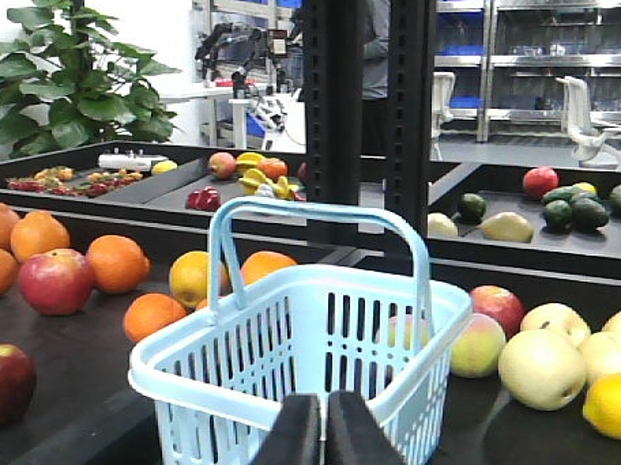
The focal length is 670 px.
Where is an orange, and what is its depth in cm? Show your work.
Location: (120, 264)
Edge pixels: (110, 236), (128, 291)
Size in pixels = sqrt((128 - 110)^2 + (291 - 236)^2) = 58 px
Actual size ≈ 9.0 cm
Depth = focal length * actual size / size in pixels = 670 * 9.0 / 58 = 104.0 cm
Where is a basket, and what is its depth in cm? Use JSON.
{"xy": [308, 329], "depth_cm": 68.7}
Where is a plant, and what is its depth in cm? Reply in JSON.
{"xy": [81, 80], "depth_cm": 298.7}
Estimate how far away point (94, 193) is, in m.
1.686
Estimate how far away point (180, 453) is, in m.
0.484
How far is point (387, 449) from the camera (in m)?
0.095
